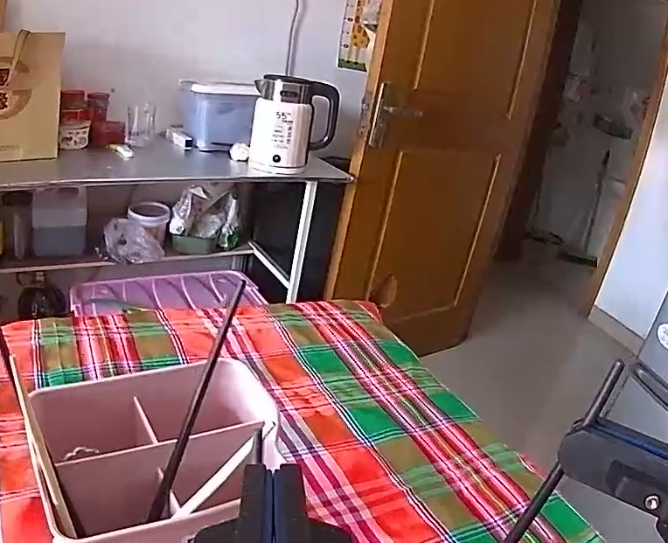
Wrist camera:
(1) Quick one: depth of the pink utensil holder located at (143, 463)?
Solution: Looks like 0.289 metres.
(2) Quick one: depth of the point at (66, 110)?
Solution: Looks like 1.309 metres.
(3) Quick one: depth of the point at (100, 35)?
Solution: Looks like 1.335 metres.
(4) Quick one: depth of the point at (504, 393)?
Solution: Looks like 1.986 metres.
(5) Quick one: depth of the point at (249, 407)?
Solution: Looks like 0.347 metres.
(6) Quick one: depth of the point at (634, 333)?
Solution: Looks like 2.627 metres.
